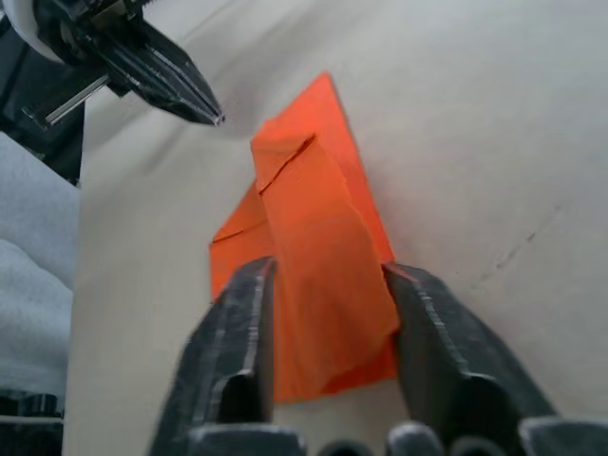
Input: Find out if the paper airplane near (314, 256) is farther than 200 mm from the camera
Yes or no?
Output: No.
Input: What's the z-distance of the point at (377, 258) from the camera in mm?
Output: 100 mm.
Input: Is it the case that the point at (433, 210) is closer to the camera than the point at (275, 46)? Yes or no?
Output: Yes.
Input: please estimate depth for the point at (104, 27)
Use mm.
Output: 173 mm.
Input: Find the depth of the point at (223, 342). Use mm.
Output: 63 mm.
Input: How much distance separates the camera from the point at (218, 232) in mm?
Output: 154 mm.
